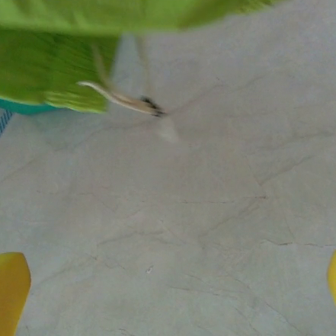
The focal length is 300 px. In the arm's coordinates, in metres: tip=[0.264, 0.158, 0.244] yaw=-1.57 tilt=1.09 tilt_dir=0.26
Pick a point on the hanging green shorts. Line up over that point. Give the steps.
Hanging green shorts: pixel (85, 16)
Spot straight below the gripper: (290, 318)
Error right in the picture: about -0.043 m
Error up in the picture: about 0.132 m
Picture right, in the arm's axes = (cos(yaw), sin(yaw)) = (cos(-1.57), sin(-1.57)) = (0.001, -1.000)
Picture up, in the arm's axes = (-sin(yaw), cos(yaw)) = (1.000, 0.001)
Move = error right * picture right + error up * picture up = -0.043 * (0.001, -1.000) + 0.132 * (1.000, 0.001) = (0.132, 0.043) m
New position = tip + move = (0.264, 0.158) + (0.132, 0.043) = (0.396, 0.201) m
Length of the move = sqrt(0.132^2 + 0.043^2) = 0.139 m
Lined up before moving (within 0.02 m)? 0.139 >= 0.02, so no
